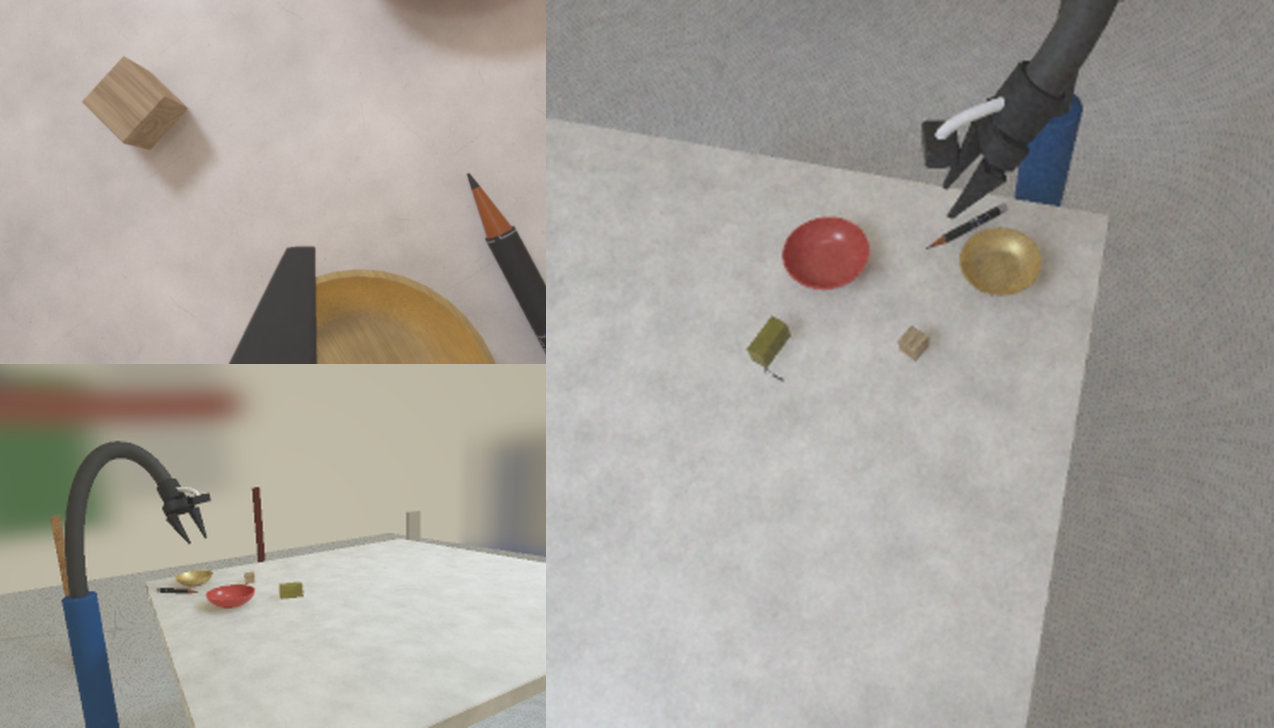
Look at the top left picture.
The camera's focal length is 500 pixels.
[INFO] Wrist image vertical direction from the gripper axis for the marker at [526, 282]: down
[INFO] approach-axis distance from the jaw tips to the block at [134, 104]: 0.14 meters
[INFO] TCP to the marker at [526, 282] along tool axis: 0.09 meters
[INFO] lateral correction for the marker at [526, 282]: right 0.07 meters
